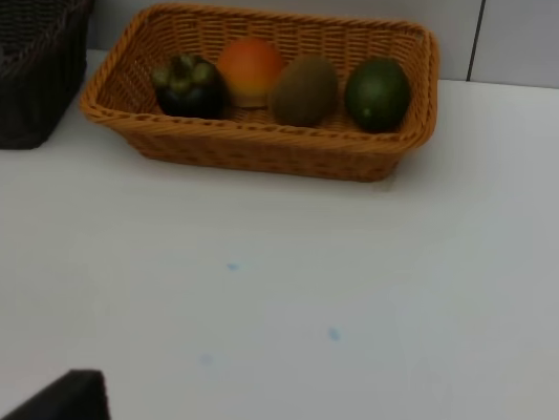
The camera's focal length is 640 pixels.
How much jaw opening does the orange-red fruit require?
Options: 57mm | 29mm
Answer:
57mm
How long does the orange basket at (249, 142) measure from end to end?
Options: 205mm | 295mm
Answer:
295mm
